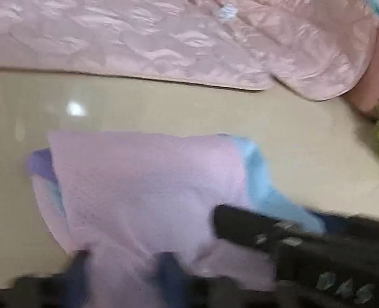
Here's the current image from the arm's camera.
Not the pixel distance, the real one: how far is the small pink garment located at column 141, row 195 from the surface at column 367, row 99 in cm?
44.7 cm.
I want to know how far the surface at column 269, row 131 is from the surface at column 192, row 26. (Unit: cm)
22.4 cm.
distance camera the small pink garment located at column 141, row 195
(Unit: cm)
17.7 cm.
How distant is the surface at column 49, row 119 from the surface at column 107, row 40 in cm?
15.0 cm.
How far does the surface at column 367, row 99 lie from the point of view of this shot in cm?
48.8 cm.
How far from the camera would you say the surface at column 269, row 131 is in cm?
34.3 cm.
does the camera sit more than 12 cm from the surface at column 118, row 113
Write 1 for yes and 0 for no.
1
